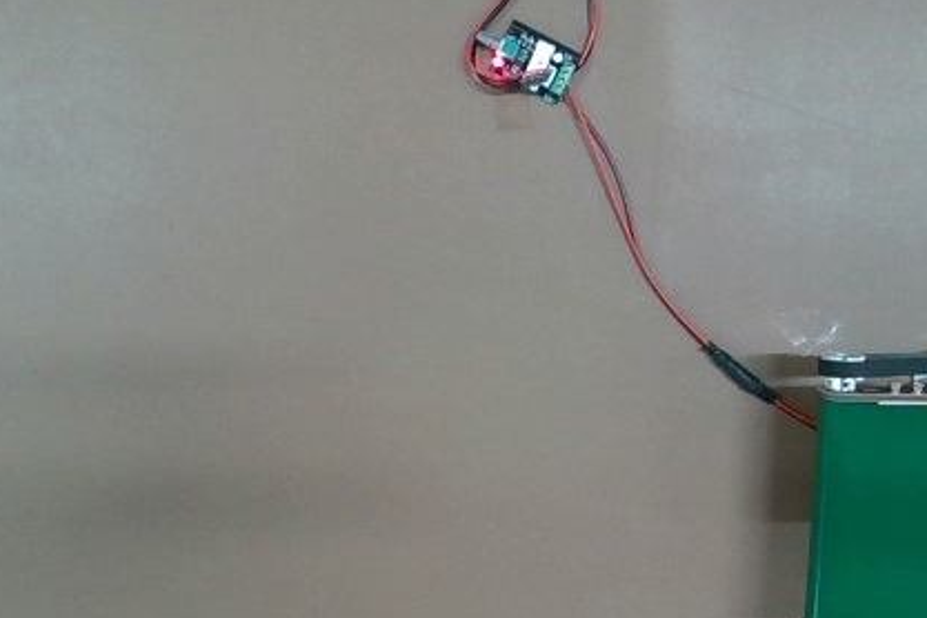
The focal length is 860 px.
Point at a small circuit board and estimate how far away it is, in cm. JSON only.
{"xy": [530, 58], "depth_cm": 53.9}
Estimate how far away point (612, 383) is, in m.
0.580
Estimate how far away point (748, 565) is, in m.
0.600
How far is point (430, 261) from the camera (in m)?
0.567
